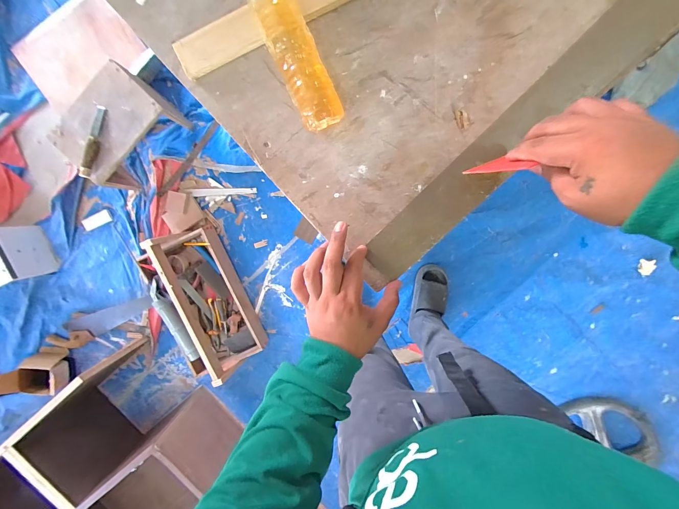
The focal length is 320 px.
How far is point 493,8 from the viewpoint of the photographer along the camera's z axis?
373 mm

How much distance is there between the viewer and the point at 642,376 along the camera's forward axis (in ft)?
3.885

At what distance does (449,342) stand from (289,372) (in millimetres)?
676

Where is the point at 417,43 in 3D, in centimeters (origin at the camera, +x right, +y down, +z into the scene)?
(9.2, -24.9, 38.1)

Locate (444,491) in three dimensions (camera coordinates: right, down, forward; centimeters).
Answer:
(7.9, 17.9, 24.3)

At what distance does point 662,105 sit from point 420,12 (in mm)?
1308

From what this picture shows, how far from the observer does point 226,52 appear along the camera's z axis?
1.257ft

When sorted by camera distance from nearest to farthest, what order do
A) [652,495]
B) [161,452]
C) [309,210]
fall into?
[652,495] < [309,210] < [161,452]

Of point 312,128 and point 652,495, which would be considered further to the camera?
point 312,128

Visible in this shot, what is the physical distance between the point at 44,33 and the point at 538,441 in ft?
5.465

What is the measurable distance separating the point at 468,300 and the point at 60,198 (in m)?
1.502

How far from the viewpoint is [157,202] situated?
1.140 metres

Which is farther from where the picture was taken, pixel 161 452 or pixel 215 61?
pixel 161 452

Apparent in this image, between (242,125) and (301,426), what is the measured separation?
348mm

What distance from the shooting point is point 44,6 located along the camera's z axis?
1152 millimetres

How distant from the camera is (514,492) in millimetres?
225

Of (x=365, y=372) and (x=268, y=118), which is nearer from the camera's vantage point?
(x=268, y=118)

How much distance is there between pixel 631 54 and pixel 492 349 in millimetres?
1026

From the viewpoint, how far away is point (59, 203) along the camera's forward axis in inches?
44.60

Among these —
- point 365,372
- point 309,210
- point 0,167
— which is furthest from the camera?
point 0,167

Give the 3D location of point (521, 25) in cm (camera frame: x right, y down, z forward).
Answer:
(21.2, -26.6, 37.5)

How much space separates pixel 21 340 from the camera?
3.982 ft

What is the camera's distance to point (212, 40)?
0.379 m
